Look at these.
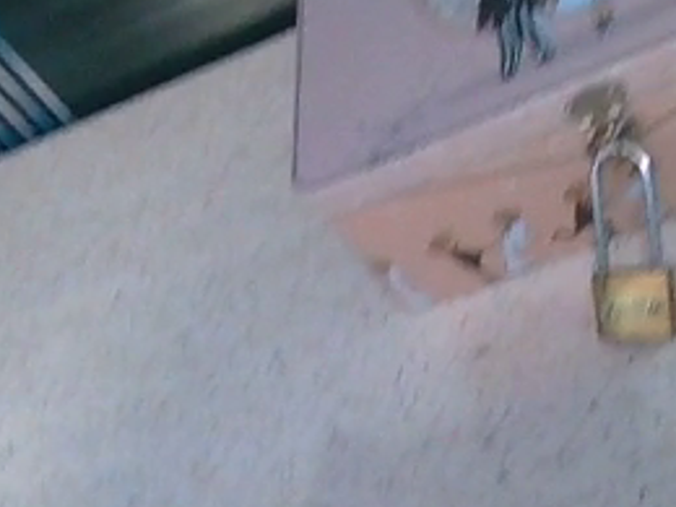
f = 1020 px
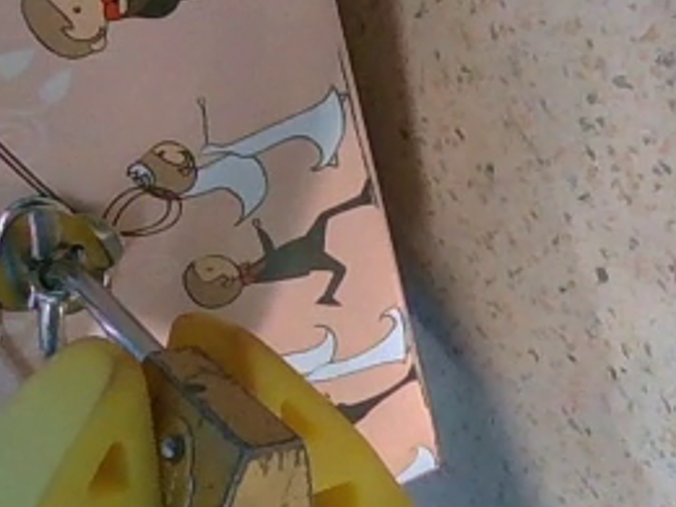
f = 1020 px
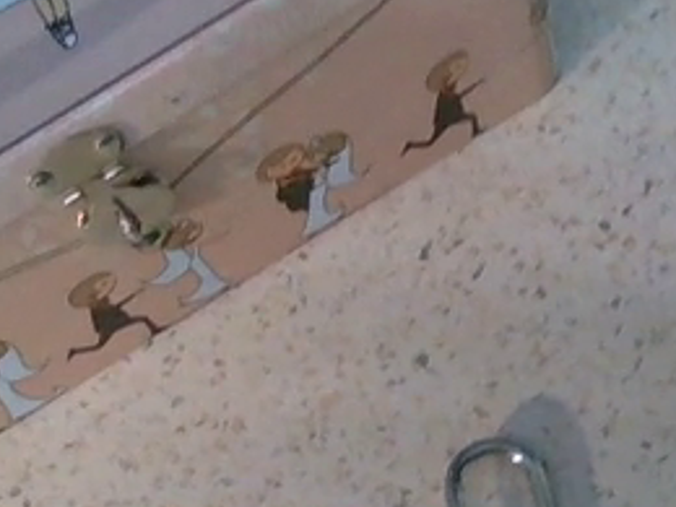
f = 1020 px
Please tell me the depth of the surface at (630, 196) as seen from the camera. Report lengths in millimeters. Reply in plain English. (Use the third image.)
Depth: 265 mm.
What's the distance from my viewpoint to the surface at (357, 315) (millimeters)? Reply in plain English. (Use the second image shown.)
Looks like 207 mm.
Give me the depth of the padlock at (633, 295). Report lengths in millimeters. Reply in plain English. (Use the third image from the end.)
Its depth is about 373 mm.
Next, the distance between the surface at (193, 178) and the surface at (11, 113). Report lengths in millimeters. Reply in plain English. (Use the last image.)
Approximately 43 mm.
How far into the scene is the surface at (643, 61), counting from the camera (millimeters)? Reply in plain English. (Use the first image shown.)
It's roughly 352 mm from the lens.
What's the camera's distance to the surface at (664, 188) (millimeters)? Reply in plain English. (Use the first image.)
397 mm or so.
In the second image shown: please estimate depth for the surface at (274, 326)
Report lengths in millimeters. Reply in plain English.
Roughly 198 mm from the viewpoint.
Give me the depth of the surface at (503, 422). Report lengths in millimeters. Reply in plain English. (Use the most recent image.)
The camera is 245 mm from the surface at (503, 422).
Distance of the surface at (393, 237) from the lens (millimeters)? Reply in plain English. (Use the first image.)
Roughly 418 mm from the viewpoint.
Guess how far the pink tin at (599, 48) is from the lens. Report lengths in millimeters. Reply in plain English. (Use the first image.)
It's 365 mm away.
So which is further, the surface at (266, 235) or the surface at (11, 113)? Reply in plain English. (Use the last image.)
That's the surface at (266, 235).
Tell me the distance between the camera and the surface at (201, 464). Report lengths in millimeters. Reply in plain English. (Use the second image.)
Close to 111 mm.
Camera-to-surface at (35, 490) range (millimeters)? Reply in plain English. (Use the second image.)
About 111 mm.
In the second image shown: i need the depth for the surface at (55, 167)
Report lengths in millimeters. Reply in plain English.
Depth: 162 mm.
